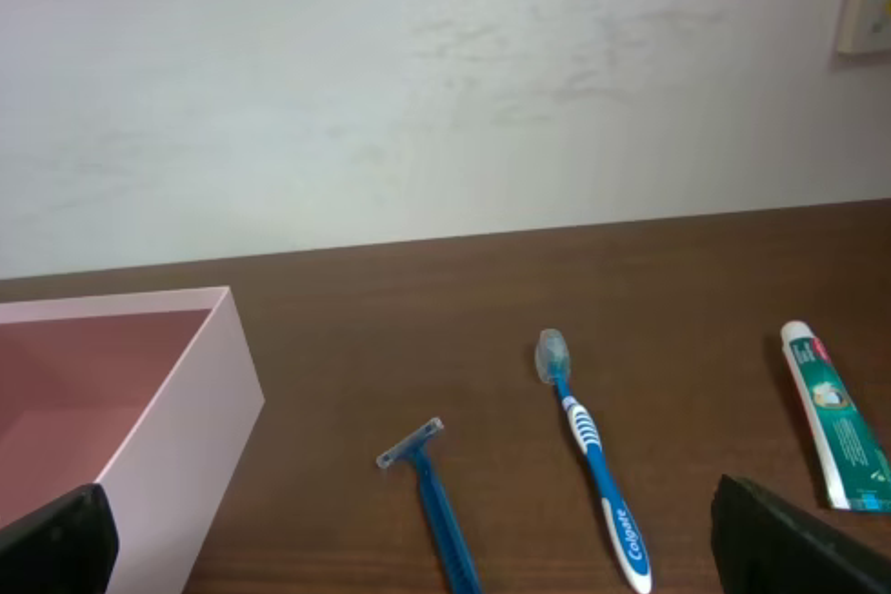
Discarding the one that sits lower in the picture, which of the toothbrush at pixel [553, 362] or the toothpaste tube at pixel [864, 485] is kept?
Answer: the toothbrush
Would the centre of the photo get closer to the toothpaste tube at pixel [864, 485] if the toothpaste tube at pixel [864, 485] were nudged slightly leftward?
Answer: yes
If I poke the right side of the toothbrush at pixel [553, 362], as seen in the image, does it move closer to the toothpaste tube at pixel [864, 485]?
Answer: no
Does nudging the toothbrush at pixel [553, 362] on its right side, as the camera sees it, move it closer or farther, relative to the blue razor at pixel [408, 449]?
Answer: closer
If you index the photo as a matrix with rows counted from the top, does the toothpaste tube at pixel [864, 485] sit in a later row than the toothbrush at pixel [553, 362]?
Answer: yes
